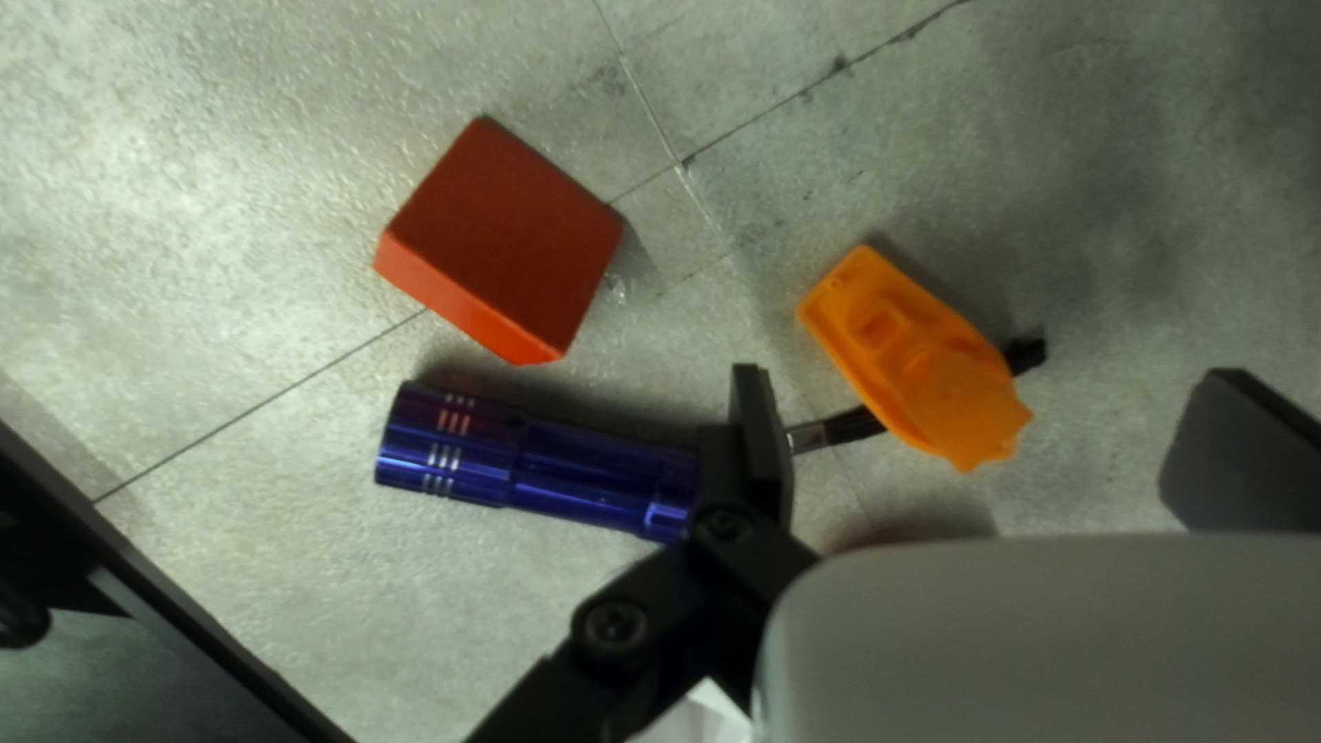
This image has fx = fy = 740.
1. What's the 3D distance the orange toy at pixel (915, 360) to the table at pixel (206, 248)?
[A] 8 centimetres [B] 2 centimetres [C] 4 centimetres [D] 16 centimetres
[D] 16 centimetres
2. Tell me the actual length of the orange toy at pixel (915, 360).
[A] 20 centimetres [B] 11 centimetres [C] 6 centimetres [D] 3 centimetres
[C] 6 centimetres
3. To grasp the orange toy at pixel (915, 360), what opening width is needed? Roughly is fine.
3 centimetres
